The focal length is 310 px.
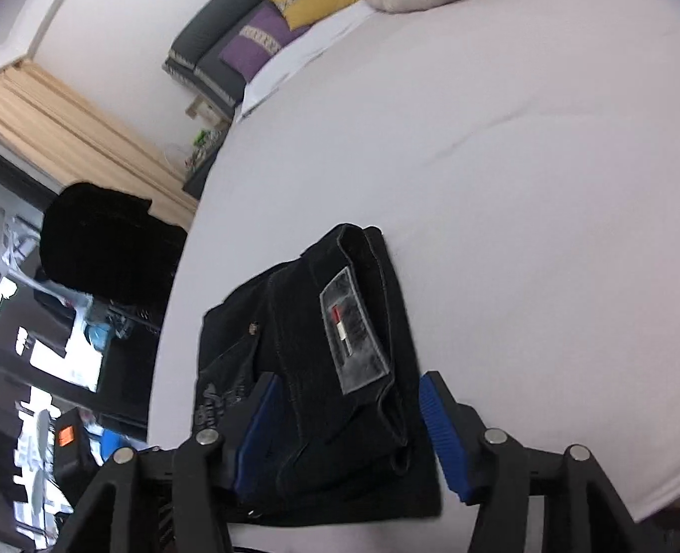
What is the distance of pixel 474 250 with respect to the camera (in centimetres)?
19.0

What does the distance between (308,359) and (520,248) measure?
0.508ft

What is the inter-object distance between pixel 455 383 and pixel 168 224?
1.601m

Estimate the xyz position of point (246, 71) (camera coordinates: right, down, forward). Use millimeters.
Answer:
(-477, -1046, 1244)

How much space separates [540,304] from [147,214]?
1.604 metres

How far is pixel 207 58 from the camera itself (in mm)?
1310

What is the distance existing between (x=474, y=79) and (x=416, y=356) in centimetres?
31.6

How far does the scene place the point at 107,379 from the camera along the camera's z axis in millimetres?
1054

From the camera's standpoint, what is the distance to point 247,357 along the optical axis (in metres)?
0.237

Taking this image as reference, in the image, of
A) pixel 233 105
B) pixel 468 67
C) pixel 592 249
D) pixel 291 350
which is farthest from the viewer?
pixel 233 105

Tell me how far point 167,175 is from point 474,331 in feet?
6.734

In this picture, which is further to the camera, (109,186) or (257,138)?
(109,186)

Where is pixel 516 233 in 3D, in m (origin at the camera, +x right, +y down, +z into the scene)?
(0.113, -0.029, 0.172)

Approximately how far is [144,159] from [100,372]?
1.292 m

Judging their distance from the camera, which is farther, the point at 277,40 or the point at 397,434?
the point at 277,40

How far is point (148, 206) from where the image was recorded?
1296 millimetres

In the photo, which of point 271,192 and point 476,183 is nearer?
point 476,183

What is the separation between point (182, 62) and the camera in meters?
1.296

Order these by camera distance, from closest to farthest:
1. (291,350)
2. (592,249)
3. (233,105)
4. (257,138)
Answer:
(592,249) < (291,350) < (257,138) < (233,105)

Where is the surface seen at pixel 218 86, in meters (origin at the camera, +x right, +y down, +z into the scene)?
(-0.717, -1.127, 1.447)

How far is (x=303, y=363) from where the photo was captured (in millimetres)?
199

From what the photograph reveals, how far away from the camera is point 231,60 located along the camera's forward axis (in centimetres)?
124.8

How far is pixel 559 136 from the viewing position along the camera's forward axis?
0.571ft
